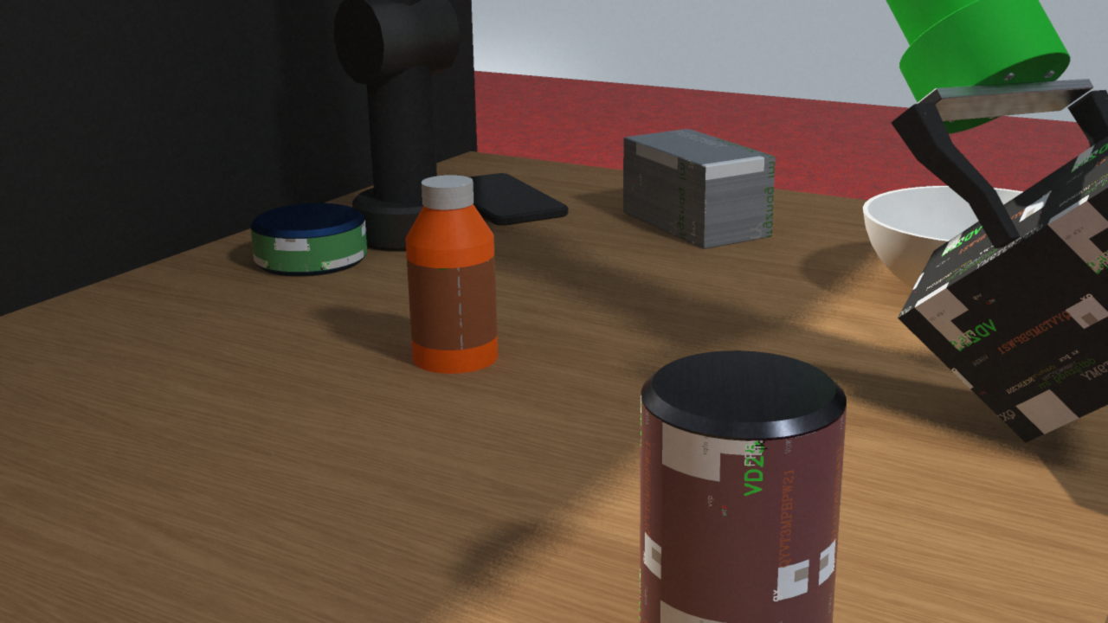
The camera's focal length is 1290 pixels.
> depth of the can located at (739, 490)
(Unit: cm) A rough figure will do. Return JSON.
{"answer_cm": 44}
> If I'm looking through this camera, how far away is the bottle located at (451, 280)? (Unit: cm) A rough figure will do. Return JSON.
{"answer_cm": 75}
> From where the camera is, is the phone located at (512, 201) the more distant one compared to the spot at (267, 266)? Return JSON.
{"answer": true}
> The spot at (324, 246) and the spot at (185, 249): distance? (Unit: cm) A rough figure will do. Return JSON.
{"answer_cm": 14}
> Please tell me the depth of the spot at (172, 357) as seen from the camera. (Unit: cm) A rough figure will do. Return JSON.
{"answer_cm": 80}
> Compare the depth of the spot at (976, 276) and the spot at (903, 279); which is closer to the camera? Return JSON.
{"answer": "spot at (976, 276)"}
